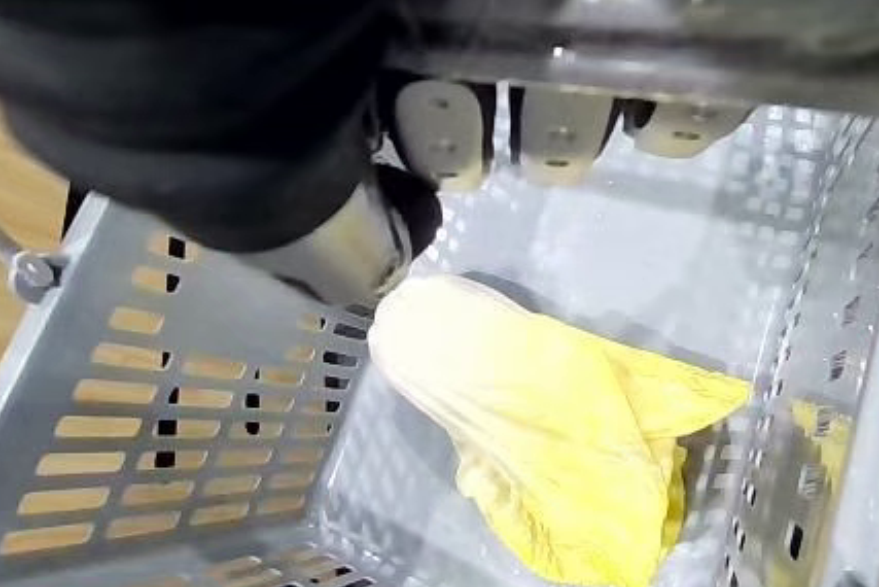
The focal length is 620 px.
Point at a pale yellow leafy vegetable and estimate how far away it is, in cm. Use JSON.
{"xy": [542, 429], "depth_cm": 28.9}
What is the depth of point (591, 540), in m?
0.280
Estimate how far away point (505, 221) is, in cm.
37.6
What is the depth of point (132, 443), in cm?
26.6
